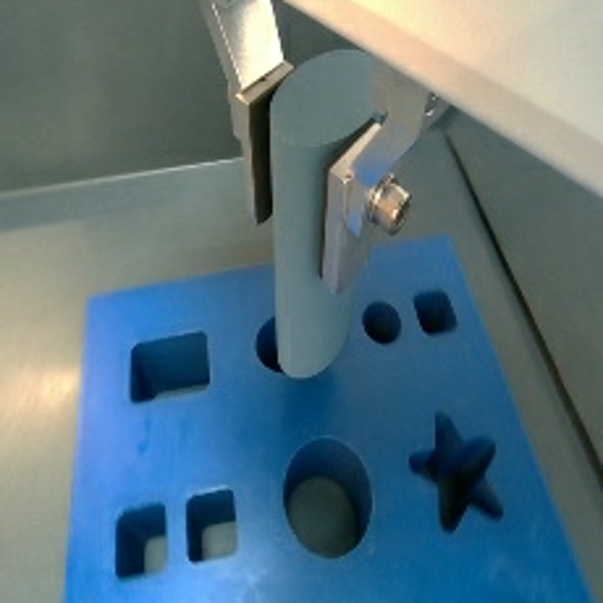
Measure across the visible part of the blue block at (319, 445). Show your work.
Real size: about 22.7 cm
Opposite edges: (79, 445), (525, 445)
Apparent size = 525 - 79 = 446 px
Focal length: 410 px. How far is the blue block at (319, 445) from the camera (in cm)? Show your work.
Depth = focal length * real size / apparent size = 410 * 22.7 / 446 = 20.9 cm
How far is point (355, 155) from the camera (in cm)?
11.3
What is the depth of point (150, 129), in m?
0.344
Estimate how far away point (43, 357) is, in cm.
28.2
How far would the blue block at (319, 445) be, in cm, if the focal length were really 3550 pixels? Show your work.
Depth = focal length * real size / apparent size = 3550 * 22.7 / 446 = 180.7 cm
